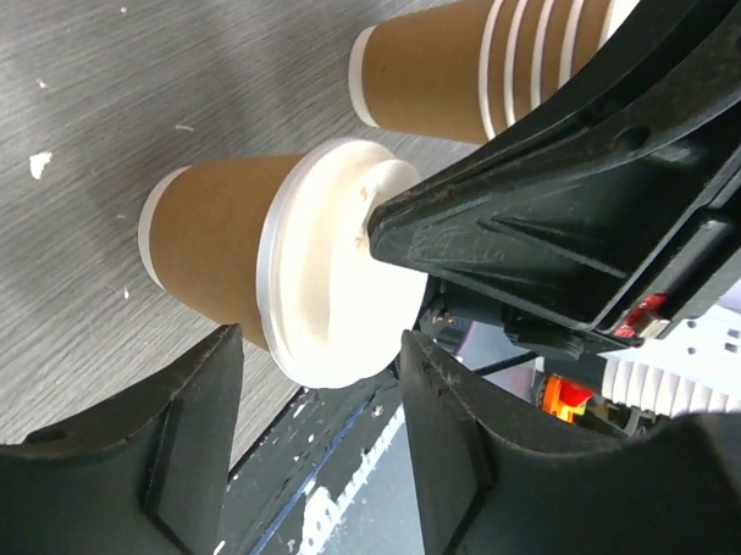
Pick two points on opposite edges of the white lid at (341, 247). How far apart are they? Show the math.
True span ≈ 8.7 cm
Edge pixels: (341, 140), (341, 387)
Span in the image = 387 − 140 = 247 px
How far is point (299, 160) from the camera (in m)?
0.179
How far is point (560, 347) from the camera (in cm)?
36.8
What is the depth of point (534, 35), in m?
0.235
